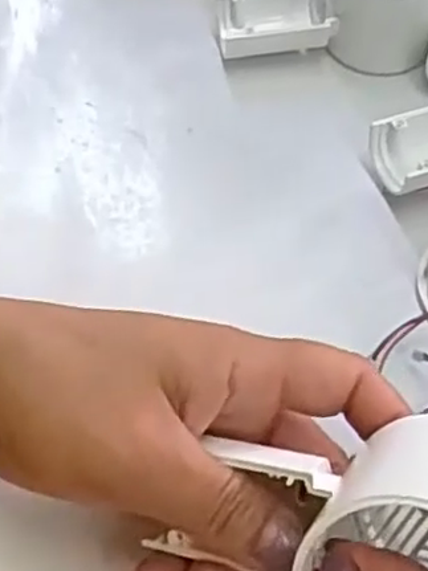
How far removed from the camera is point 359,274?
1.125 ft

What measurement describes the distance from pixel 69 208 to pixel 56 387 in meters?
0.154

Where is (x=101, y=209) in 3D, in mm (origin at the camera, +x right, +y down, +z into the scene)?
(-50, -34, 364)

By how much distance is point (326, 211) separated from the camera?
36.1 cm

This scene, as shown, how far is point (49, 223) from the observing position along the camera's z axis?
0.361 meters

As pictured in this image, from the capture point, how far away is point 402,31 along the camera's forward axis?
38.5cm

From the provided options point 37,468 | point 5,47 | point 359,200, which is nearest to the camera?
point 37,468

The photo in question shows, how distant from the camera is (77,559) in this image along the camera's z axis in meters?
0.278

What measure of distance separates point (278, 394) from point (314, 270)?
11.0 cm

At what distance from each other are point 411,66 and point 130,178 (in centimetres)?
15.8

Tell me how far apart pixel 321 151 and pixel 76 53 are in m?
0.134

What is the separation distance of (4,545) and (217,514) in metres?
0.090

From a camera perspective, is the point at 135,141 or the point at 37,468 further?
the point at 135,141

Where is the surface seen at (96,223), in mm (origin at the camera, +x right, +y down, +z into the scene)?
(-52, -28, 362)

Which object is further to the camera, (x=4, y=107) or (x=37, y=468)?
(x=4, y=107)

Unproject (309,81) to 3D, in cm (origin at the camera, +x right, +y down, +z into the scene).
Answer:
(4.9, -10.4, 40.6)

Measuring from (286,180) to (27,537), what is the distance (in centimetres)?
18.4

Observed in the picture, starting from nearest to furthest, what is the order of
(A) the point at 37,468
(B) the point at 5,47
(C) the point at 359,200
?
(A) the point at 37,468
(C) the point at 359,200
(B) the point at 5,47

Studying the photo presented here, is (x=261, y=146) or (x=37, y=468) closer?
(x=37, y=468)

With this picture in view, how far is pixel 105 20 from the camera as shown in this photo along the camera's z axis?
0.421m

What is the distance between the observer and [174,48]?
0.411 meters

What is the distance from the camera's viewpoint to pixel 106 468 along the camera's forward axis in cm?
22.3

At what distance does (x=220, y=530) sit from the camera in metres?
0.227
